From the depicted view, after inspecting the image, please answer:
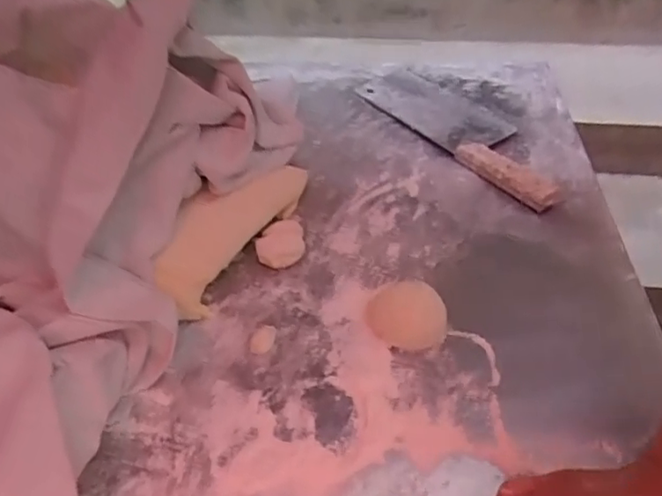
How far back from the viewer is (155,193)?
1.692 ft

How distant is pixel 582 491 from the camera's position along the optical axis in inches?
14.11

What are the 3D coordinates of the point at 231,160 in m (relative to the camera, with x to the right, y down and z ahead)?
(-0.094, -0.082, 0.573)

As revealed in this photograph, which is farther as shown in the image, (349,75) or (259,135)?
(349,75)

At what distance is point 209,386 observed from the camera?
0.51 metres

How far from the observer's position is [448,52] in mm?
1795

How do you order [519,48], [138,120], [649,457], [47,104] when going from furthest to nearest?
[519,48]
[47,104]
[138,120]
[649,457]

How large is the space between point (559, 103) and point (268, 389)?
51.6 cm

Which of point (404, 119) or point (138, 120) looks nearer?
point (138, 120)

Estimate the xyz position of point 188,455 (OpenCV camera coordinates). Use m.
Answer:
(-0.108, 0.157, 0.463)

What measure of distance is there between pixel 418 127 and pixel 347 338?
0.31 m

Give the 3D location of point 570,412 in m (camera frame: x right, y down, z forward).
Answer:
(0.186, 0.128, 0.474)

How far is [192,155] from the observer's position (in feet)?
1.78

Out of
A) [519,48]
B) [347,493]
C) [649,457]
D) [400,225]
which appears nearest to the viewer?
[649,457]

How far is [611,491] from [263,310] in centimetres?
31.7

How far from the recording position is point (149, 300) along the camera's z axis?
0.52m

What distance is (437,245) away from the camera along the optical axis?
1.968 ft

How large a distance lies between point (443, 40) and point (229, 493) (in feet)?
5.18

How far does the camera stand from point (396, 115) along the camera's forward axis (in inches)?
29.23

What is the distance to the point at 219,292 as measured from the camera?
576mm

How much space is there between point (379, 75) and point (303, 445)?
0.51 metres

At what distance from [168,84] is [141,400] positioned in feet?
0.85

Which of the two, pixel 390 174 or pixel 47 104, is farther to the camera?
pixel 390 174
